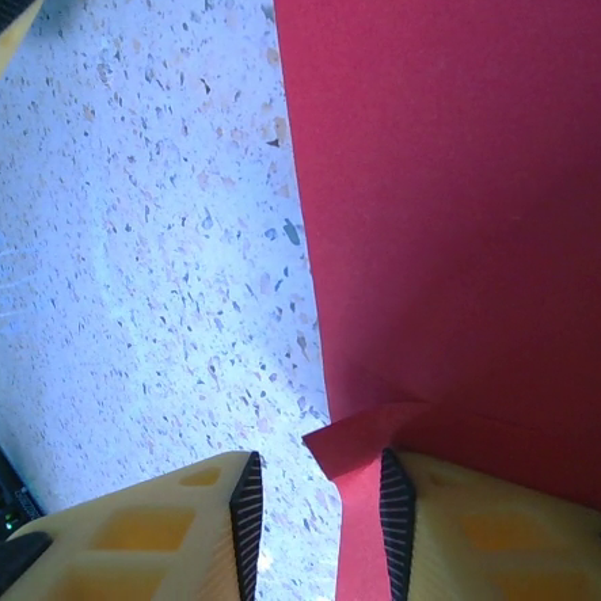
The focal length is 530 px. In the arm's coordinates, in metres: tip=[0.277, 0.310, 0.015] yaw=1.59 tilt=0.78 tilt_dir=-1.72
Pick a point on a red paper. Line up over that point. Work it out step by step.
Red paper: at (520, 120)
Going straight down, the gripper lands at: (325, 476)
Error right in the picture ≈ 0.025 m
Error up in the picture ≈ 0.061 m
Picture right, in the arm's axes = (cos(yaw), sin(yaw)) = (cos(1.59), sin(1.59)) = (-0.019, 1.000)
Picture up, in the arm's axes = (-sin(yaw), cos(yaw)) = (-1.000, -0.019)
Move = error right · picture right + error up · picture up = 0.025 · (-0.019, 1.000) + 0.061 · (-1.000, -0.019) = (-0.061, 0.024) m
Goal = tip + move = (0.277, 0.310) + (-0.061, 0.024) = (0.216, 0.334) m
Distance to move = √((-0.061)² + 0.024²) = 0.066 m
Lined up to begin with (within 0.02 m)? 0.066 ≥ 0.02, so no
